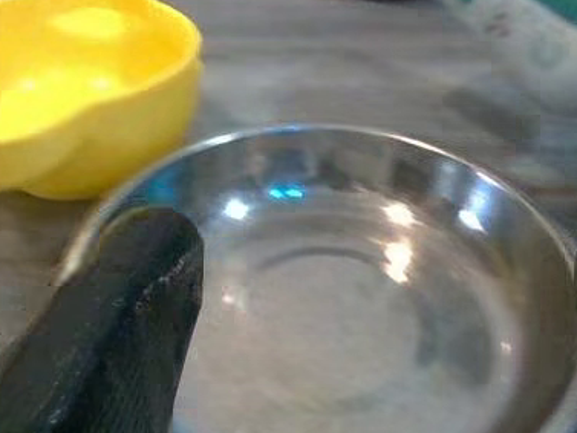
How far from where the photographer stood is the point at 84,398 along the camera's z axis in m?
0.061

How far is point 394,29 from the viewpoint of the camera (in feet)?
1.368

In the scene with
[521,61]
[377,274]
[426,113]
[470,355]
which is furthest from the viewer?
[426,113]

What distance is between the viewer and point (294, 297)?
0.225 m

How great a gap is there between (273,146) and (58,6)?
0.130m

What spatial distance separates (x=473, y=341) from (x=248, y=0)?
0.322m

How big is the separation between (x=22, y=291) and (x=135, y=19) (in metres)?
0.140

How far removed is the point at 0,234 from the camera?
247 millimetres

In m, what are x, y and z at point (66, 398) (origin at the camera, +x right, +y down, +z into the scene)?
(-0.021, 0.017, 0.060)

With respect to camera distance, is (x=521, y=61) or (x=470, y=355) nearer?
(x=470, y=355)

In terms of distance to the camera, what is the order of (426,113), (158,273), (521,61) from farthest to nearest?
1. (426,113)
2. (521,61)
3. (158,273)

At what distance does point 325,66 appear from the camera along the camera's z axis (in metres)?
0.370

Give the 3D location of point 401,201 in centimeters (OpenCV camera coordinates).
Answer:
(4.7, -0.6, 25.0)

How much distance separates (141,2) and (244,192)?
0.113 m

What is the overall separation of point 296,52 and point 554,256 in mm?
229

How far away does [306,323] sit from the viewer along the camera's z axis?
8.52 inches

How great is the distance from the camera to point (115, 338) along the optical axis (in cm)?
6.7

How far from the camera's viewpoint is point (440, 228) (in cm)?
24.1

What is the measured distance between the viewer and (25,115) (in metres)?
0.275

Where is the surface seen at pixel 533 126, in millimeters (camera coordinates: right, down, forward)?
(135, -50, 327)

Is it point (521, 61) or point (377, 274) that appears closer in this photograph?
point (377, 274)

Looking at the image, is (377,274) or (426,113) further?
(426,113)

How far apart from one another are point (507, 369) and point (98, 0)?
24.8 cm
